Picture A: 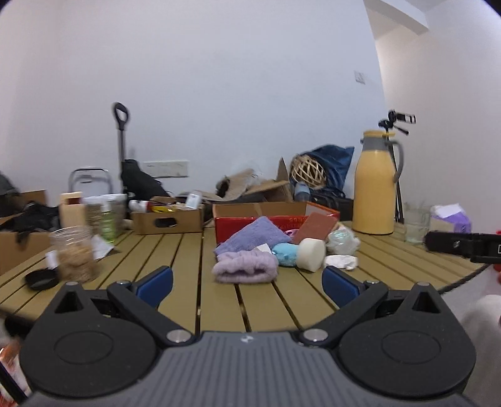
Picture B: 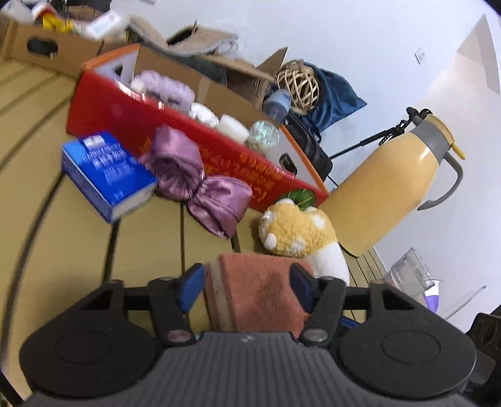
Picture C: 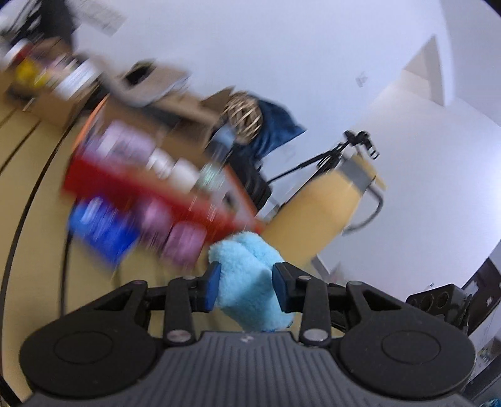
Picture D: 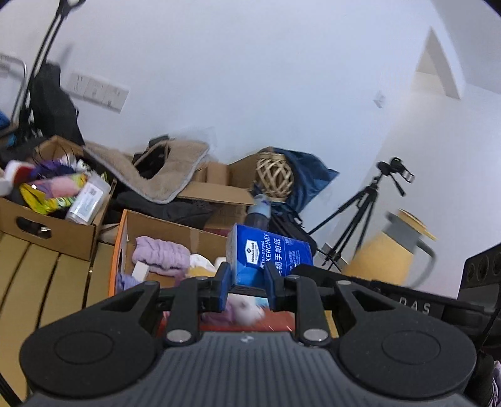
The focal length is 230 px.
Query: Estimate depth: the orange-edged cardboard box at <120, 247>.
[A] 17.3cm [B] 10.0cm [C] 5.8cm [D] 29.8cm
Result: [D]
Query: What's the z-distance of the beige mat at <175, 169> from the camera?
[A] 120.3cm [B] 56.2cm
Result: [B]
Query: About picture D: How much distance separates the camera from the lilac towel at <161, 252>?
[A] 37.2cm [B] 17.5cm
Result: [A]
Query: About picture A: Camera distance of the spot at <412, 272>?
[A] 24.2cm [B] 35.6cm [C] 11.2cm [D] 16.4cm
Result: [B]
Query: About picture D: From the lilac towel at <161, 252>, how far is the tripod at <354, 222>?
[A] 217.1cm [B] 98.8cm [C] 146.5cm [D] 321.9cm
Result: [B]
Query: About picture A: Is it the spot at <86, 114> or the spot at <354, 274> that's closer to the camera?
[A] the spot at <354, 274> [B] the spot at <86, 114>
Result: [A]
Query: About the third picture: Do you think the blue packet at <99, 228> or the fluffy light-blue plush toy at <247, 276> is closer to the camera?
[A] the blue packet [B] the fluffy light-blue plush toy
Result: [B]
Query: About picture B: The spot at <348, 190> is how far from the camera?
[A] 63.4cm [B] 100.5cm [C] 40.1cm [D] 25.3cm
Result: [C]
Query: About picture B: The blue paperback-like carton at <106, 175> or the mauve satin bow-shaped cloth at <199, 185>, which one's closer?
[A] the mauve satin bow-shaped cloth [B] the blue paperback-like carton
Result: [B]
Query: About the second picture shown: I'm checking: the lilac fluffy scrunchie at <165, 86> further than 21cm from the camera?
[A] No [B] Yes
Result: [B]
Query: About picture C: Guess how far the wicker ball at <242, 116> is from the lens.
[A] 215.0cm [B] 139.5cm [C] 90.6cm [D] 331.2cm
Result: [C]
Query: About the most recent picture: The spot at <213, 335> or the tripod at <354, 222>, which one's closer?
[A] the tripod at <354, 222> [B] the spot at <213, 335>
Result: [B]
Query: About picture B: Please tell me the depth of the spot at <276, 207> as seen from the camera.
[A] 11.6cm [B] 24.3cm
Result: [B]
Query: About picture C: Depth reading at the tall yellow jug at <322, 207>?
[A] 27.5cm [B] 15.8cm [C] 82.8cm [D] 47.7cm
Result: [D]
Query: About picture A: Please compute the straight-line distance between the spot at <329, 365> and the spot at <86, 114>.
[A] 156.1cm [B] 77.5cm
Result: [A]
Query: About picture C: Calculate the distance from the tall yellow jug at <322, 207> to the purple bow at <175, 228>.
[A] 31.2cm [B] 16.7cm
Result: [A]
